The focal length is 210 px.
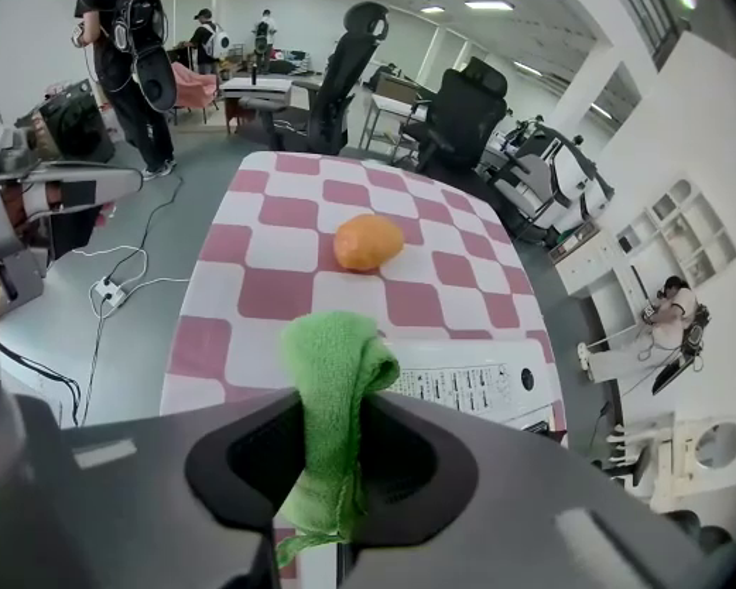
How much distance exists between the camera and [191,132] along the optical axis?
4.551 ft

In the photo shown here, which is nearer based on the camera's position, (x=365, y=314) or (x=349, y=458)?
(x=349, y=458)

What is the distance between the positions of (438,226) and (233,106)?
226.1 centimetres

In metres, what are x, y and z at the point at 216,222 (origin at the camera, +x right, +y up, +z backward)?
(-0.206, 0.100, -0.240)

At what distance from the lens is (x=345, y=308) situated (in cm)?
24.7

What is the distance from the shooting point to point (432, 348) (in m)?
0.17

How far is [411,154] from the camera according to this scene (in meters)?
2.26

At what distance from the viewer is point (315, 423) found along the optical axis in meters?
0.08

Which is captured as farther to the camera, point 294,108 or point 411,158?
point 411,158

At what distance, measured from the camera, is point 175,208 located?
3.194ft

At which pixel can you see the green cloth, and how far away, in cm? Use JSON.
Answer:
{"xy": [336, 384], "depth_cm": 8.6}

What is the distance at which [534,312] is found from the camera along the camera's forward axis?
0.38 m

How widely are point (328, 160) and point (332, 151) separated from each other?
0.83 meters

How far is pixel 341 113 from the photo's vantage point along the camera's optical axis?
0.88 meters

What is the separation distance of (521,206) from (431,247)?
181.4 centimetres

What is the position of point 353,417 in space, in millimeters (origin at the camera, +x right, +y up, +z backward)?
(-5, -56, -90)

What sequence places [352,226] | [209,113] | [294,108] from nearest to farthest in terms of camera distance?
1. [352,226]
2. [294,108]
3. [209,113]

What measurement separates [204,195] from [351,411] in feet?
5.35
